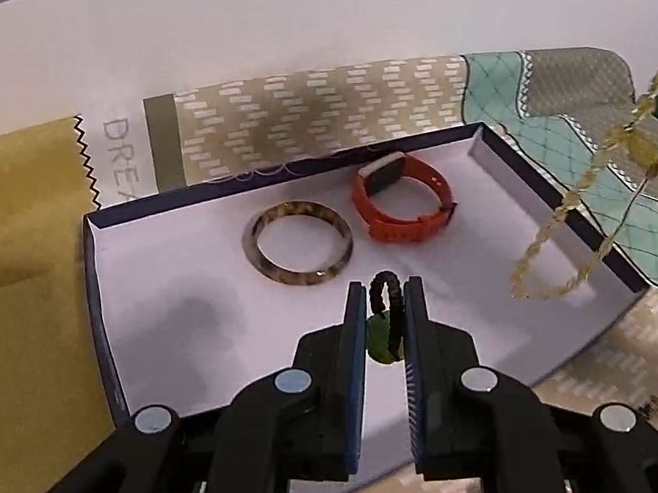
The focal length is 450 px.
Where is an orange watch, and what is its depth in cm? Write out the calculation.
Location: (380, 174)
Endpoints: (382, 157), (424, 240)
Size in the image = sqrt((424 - 382)**2 + (240 - 157)**2) = 93 px
True size ~ 6.3 cm
Distance = focal length * true size / size in the image = 450 * 6.3 / 93 = 30.5 cm
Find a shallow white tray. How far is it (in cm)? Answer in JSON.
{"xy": [189, 323], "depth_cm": 21.3}
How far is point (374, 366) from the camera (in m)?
0.22
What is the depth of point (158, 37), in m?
0.27
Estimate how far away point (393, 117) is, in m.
0.41
